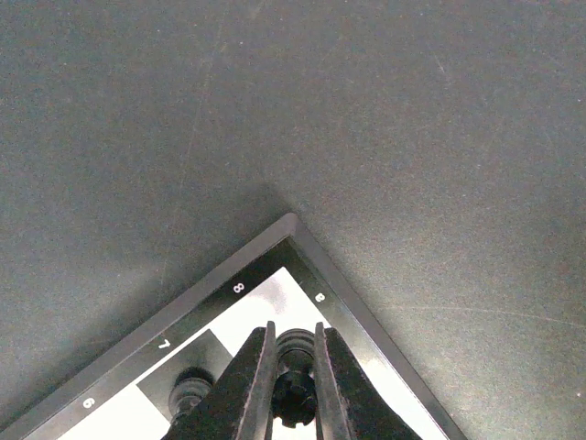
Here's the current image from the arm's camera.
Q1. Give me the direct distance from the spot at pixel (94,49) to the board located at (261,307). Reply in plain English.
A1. 10.8 centimeters

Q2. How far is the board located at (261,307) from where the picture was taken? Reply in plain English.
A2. The board located at (261,307) sits about 12.2 centimeters away.

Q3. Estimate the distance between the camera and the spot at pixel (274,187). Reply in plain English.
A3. 13.5 centimeters.

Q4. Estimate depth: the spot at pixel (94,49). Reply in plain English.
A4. Estimated at 12.6 centimeters.

